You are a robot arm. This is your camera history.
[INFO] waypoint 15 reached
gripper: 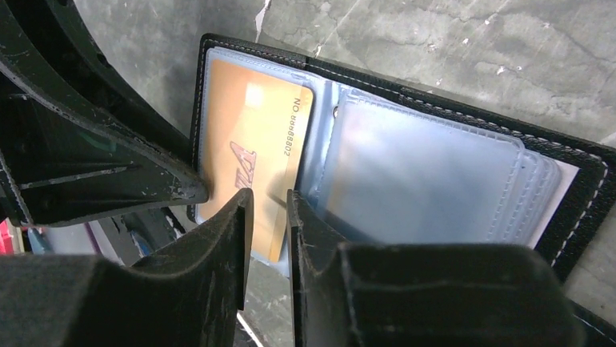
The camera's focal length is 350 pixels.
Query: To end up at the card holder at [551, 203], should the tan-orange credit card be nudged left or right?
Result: right
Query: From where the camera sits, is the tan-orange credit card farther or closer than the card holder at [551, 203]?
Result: farther
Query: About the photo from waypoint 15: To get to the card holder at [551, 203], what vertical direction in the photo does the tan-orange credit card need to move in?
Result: down
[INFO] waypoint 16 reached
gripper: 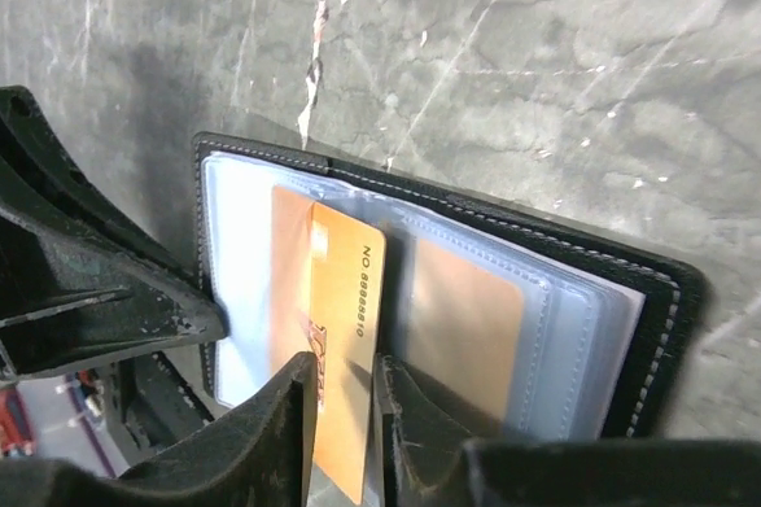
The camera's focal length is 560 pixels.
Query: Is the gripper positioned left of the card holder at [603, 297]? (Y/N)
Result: Y
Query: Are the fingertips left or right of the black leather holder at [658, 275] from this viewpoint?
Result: left
